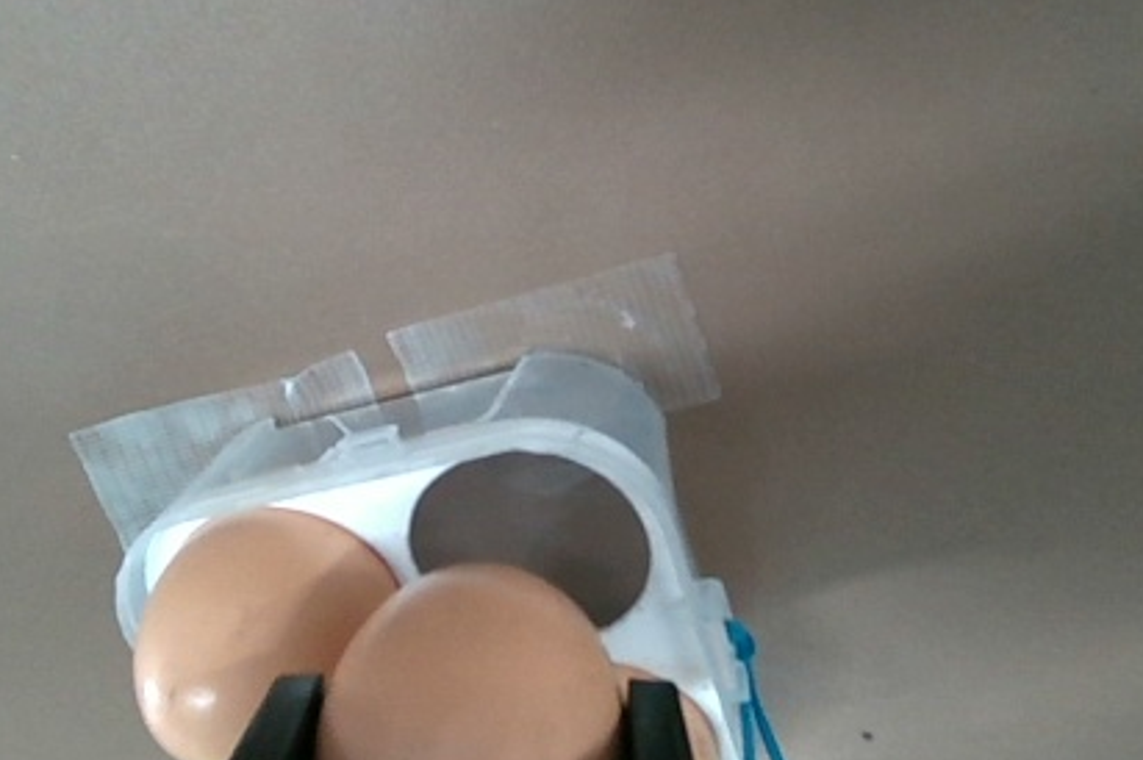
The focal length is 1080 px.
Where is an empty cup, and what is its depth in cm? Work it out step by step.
Position in the image: (536, 536)
Endpoints: (422, 494), (650, 562)
Apparent size = sqrt((650 - 422)^2 + (562 - 494)^2) = 238 px
Real size ≈ 4.0 cm
Depth = focal length * real size / apparent size = 1080 * 4.0 / 238 = 18.2 cm
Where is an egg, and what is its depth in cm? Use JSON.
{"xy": [467, 755], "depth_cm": 13.1}
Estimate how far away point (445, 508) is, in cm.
17.9
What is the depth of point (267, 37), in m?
0.185
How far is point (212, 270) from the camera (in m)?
0.204
